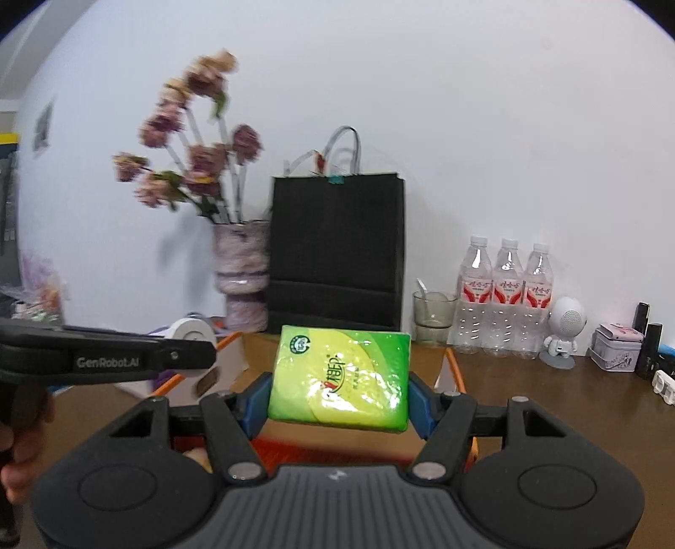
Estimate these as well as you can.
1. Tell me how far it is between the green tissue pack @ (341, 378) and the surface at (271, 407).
3.1 cm
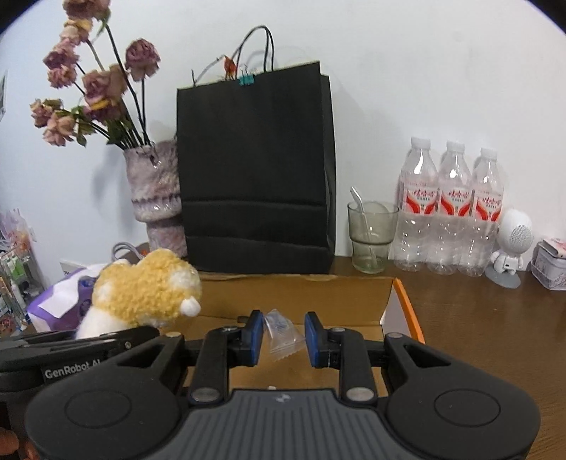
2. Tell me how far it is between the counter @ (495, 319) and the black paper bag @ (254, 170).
42.0 cm
